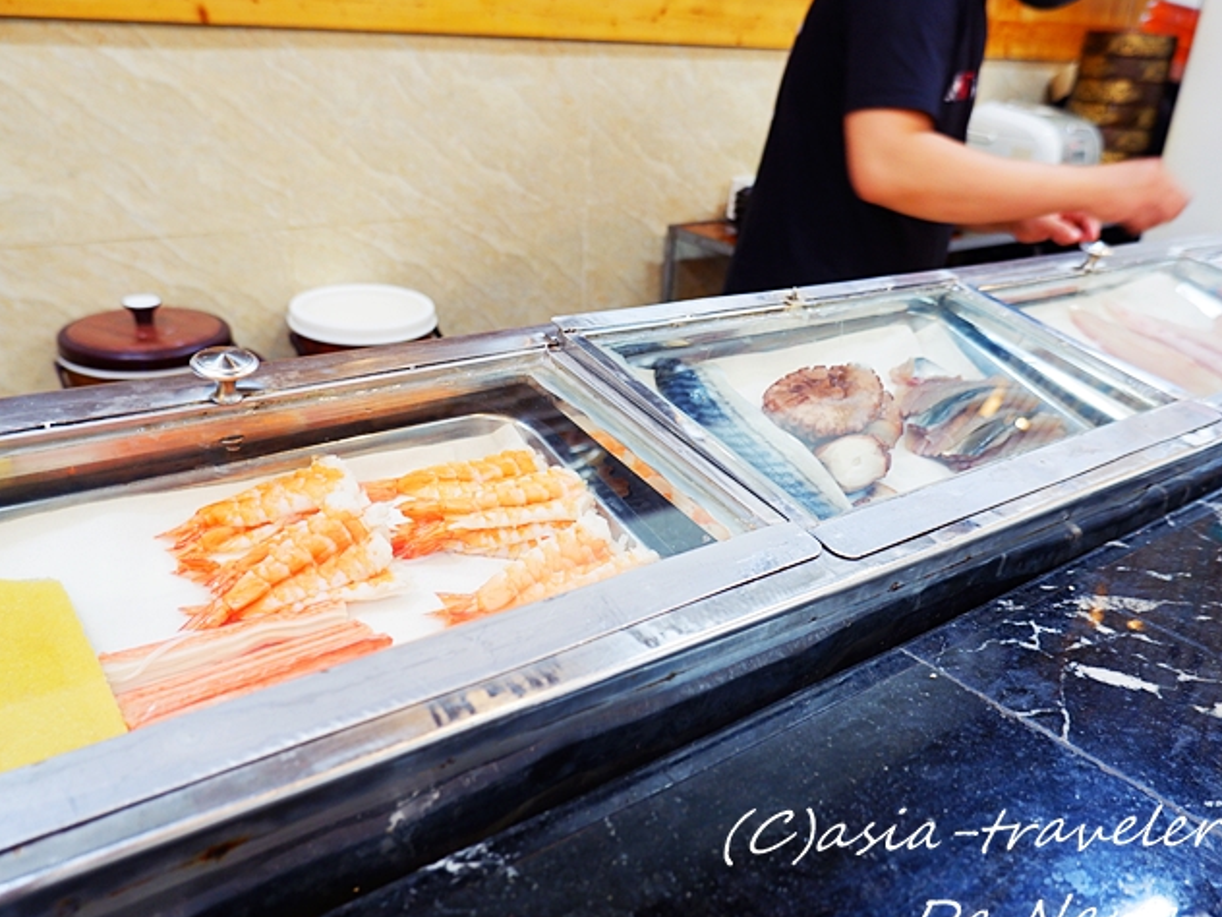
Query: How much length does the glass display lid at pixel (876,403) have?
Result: ~0.386 meters.
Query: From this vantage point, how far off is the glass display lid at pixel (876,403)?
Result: ~0.645 meters.
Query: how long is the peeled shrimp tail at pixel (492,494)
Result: ~0.090 meters.
